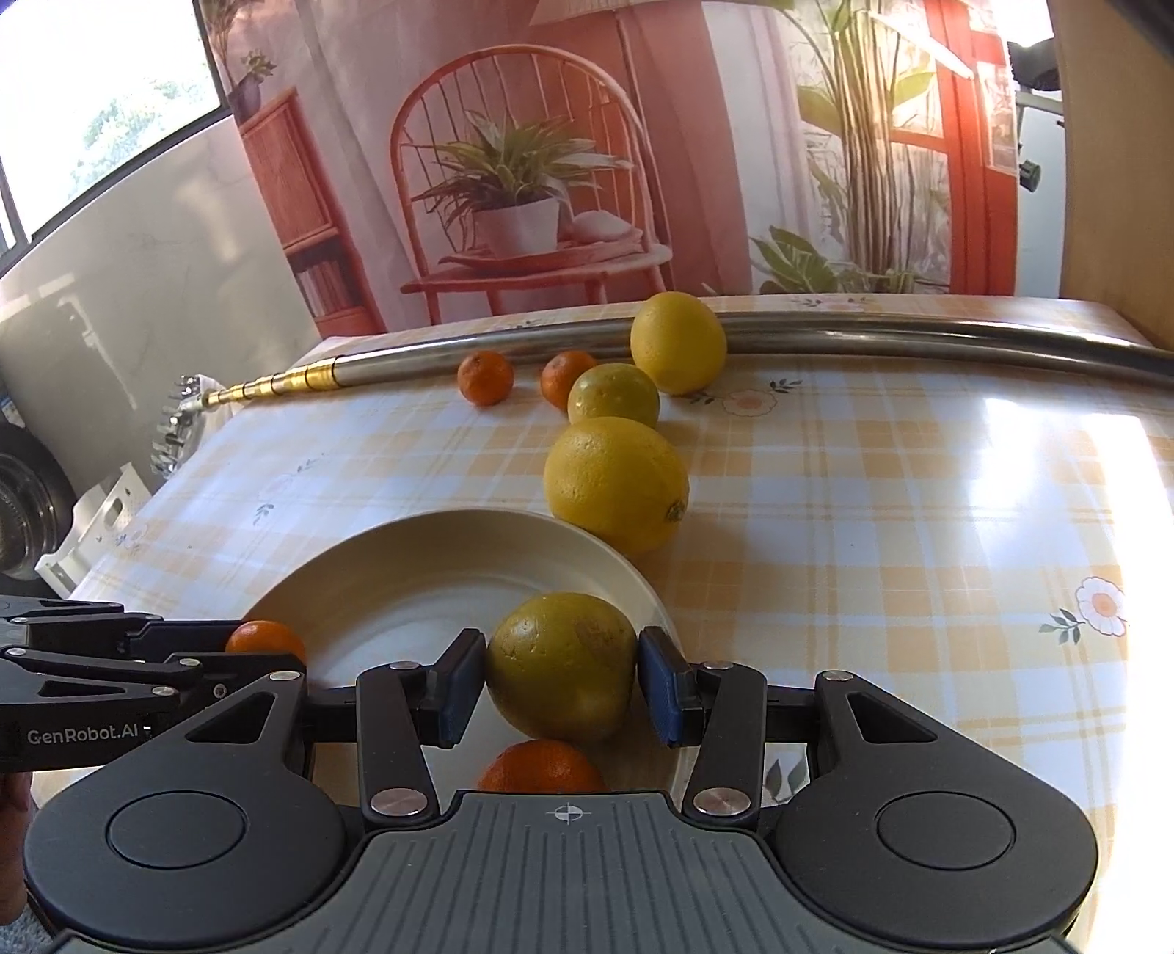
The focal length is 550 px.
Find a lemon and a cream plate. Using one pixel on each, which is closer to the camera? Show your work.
Lemon: at (679, 339), depth ≈ 28.4 cm
Cream plate: at (389, 594), depth ≈ 23.4 cm
Comparison: 23.4 < 28.4
Closer: cream plate
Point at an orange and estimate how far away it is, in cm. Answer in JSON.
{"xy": [540, 766], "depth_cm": 12.0}
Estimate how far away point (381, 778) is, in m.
0.062
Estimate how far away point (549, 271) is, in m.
0.771
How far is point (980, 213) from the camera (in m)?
0.457
